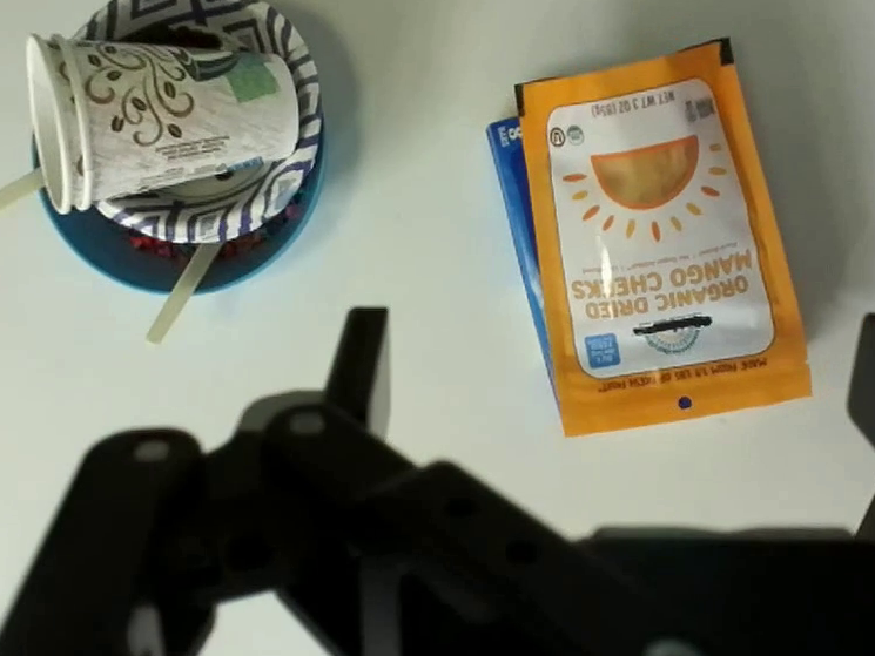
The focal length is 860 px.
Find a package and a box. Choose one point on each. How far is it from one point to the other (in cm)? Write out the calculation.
Package: pixel (661, 236), depth ≈ 48.9 cm
Box: pixel (516, 194), depth ≈ 52.4 cm
Difference across the image ≈ 8.4 cm
Depth difference = 52.4 - 48.9 = 3.5 cm
Total distance = √(difference across the image² + depth difference²) = √(8.4² + 3.5²) = 9.1 cm
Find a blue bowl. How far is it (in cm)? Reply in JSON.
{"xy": [109, 251], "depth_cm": 50.4}
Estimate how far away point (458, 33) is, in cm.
56.6
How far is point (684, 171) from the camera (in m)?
0.487
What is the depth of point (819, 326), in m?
0.560
